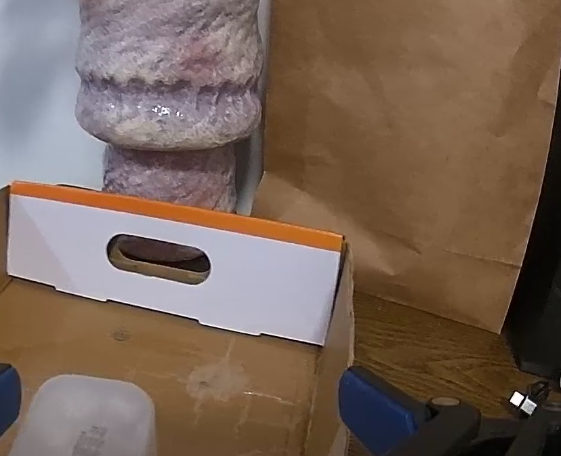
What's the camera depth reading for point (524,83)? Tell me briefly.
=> Somewhere near 29.7 cm.
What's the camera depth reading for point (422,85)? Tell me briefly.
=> Somewhere near 31.4 cm.
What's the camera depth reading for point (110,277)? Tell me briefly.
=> Somewhere near 31.7 cm.
